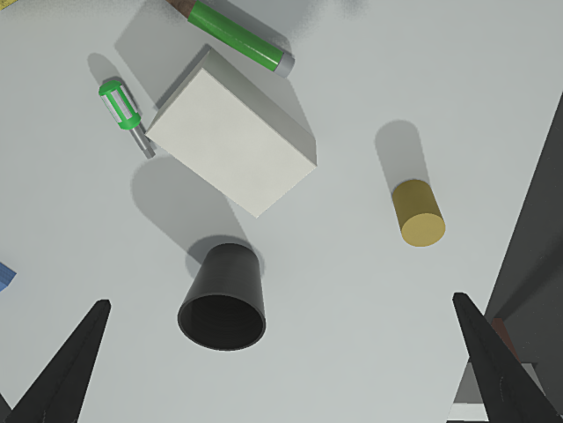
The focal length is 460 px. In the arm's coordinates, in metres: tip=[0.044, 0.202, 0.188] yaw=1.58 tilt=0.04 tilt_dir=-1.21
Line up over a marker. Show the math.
Marker: at (235, 36)
Where the gripper would land: (294, 31)
Offset right in the picture ≈ -0.044 m
Offset up in the picture ≈ 0.002 m
Picture right, in the arm's axes = (cos(yaw), sin(yaw)) = (cos(1.58), sin(1.58)) = (-0.009, 1.000)
Picture up, in the arm's axes = (-sin(yaw), cos(yaw)) = (-1.000, -0.009)
Move = offset right × picture right + offset up × picture up = -0.044 × (-0.009, 1.000) + 0.002 × (-1.000, -0.009) = (-0.002, -0.044) m
New position = tip + move = (0.044, 0.202) + (-0.002, -0.044) = (0.042, 0.158) m
Distance to move = √((-0.002)² + (-0.044)²) = 0.044 m
Already lined up (within 0.02 m)? 0.044 ≥ 0.02, so no
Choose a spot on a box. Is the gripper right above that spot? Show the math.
Box: at (233, 136)
Where the gripper would land: (294, 31)
Offset right in the picture ≈ -0.049 m
Offset up in the picture ≈ -0.067 m
Picture right, in the arm's axes = (cos(yaw), sin(yaw)) = (cos(1.58), sin(1.58)) = (-0.009, 1.000)
Picture up, in the arm's axes = (-sin(yaw), cos(yaw)) = (-1.000, -0.009)
Move = offset right × picture right + offset up × picture up = -0.049 × (-0.009, 1.000) + (-0.067) × (-1.000, -0.009) = (0.067, -0.048) m
New position = tip + move = (0.044, 0.202) + (0.067, -0.048) = (0.111, 0.154) m
Distance to move = √(0.067² + (-0.048)²) = 0.082 m
Lined up (within 0.02 m)? 0.082 ≥ 0.02, so no
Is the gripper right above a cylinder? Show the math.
Cylinder: at (418, 213)
Where the gripper would land: (294, 31)
Offset right in the picture ≈ 0.106 m
Offset up in the picture ≈ -0.141 m
Picture right, in the arm's axes = (cos(yaw), sin(yaw)) = (cos(1.58), sin(1.58)) = (-0.009, 1.000)
Picture up, in the arm's axes = (-sin(yaw), cos(yaw)) = (-1.000, -0.009)
Move = offset right × picture right + offset up × picture up = 0.106 × (-0.009, 1.000) + (-0.141) × (-1.000, -0.009) = (0.140, 0.107) m
New position = tip + move = (0.044, 0.202) + (0.140, 0.107) = (0.184, 0.309) m
Distance to move = √(0.140² + 0.107²) = 0.176 m
Lined up (within 0.02 m)? 0.176 ≥ 0.02, so no
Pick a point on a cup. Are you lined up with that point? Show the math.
Cup: at (224, 312)
Where the gripper would land: (294, 31)
Offset right in the picture ≈ -0.081 m
Offset up in the picture ≈ -0.282 m
Picture right, in the arm's axes = (cos(yaw), sin(yaw)) = (cos(1.58), sin(1.58)) = (-0.009, 1.000)
Picture up, in the arm's axes = (-sin(yaw), cos(yaw)) = (-1.000, -0.009)
Move = offset right × picture right + offset up × picture up = -0.081 × (-0.009, 1.000) + (-0.282) × (-1.000, -0.009) = (0.283, -0.078) m
New position = tip + move = (0.044, 0.202) + (0.283, -0.078) = (0.327, 0.124) m
Distance to move = √(0.283² + (-0.078)²) = 0.294 m
Lined up (within 0.02 m)? 0.294 ≥ 0.02, so no
